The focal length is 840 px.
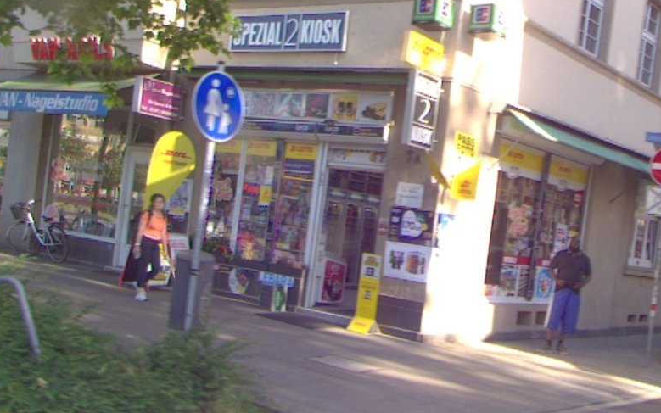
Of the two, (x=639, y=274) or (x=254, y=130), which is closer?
(x=254, y=130)

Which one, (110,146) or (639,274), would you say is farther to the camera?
(110,146)

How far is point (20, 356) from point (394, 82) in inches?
276

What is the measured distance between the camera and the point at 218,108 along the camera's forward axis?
7619 millimetres

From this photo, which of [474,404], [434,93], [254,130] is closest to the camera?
[474,404]

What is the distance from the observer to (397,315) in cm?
1217

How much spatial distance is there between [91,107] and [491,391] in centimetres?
920

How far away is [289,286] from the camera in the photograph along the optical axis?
44.3ft

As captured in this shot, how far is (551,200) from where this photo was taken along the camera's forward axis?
1491cm

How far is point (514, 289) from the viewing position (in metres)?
13.9

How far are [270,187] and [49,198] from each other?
635 centimetres

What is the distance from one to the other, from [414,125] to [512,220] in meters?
3.20

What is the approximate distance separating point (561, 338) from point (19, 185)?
1179 cm

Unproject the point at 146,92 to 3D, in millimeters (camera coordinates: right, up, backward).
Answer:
(-3047, 1829, -14735)

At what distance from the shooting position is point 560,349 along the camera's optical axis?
1289 cm

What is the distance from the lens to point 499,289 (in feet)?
44.7

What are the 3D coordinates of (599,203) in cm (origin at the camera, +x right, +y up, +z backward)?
(519, 5, -1569)

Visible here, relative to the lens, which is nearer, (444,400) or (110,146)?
(444,400)

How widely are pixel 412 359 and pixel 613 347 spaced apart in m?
6.27

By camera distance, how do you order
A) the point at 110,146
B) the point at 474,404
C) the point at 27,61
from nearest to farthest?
the point at 474,404 → the point at 27,61 → the point at 110,146

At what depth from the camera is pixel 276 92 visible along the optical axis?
14049 millimetres

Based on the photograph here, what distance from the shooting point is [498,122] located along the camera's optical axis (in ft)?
42.3

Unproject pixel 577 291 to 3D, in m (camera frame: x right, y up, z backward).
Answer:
(3.91, -1.29, -12.83)
